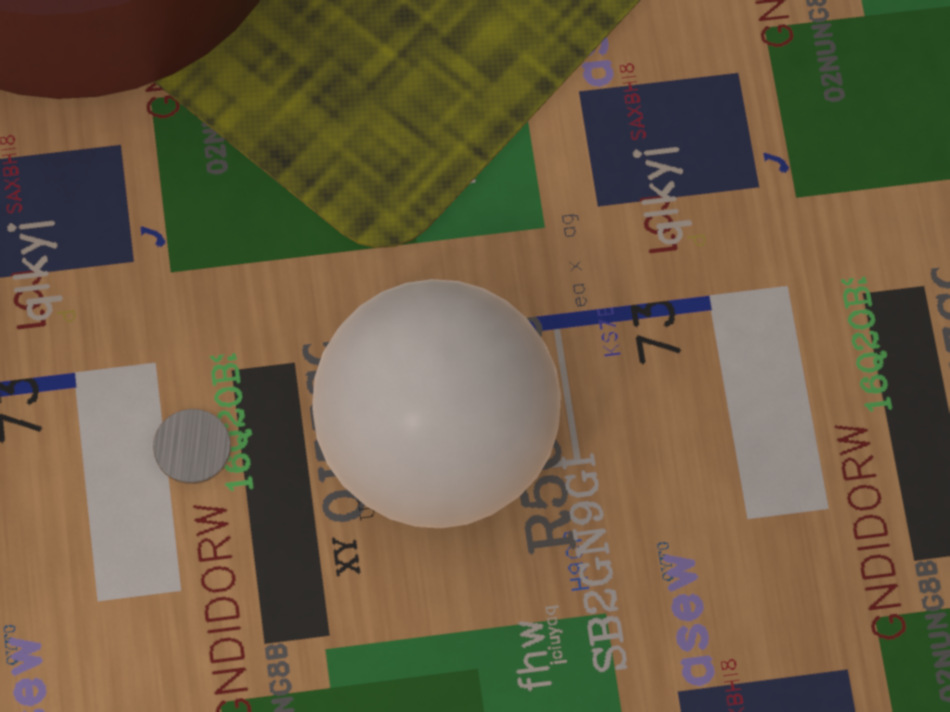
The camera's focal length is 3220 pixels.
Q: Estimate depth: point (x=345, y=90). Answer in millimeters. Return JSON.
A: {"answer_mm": 812}
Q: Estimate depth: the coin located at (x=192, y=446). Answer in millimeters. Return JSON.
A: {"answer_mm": 778}
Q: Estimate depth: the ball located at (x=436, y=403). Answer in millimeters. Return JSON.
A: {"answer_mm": 725}
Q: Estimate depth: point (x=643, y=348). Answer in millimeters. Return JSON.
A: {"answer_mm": 792}
